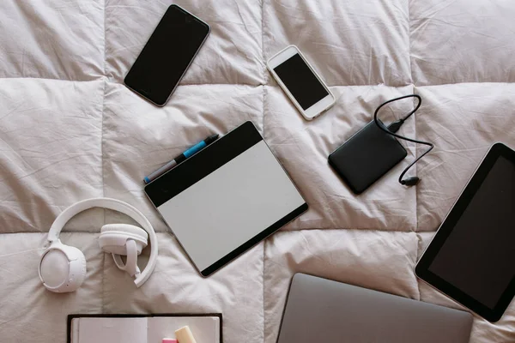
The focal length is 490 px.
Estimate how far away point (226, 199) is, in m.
0.865
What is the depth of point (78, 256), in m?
0.801
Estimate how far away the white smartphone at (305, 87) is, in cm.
90.3
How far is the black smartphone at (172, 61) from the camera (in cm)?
89.8
